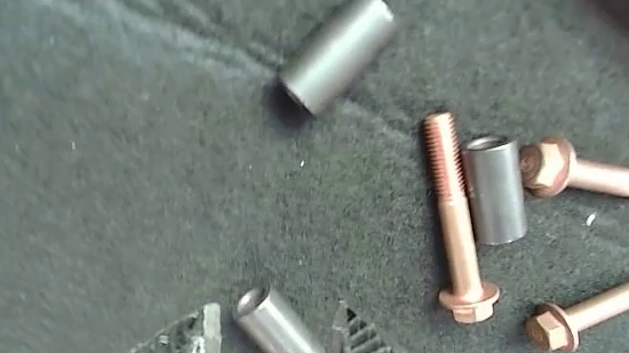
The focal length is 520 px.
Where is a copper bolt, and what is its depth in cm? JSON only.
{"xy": [471, 297], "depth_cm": 17.2}
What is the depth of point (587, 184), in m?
0.163
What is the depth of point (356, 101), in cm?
16.0
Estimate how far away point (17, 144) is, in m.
0.156
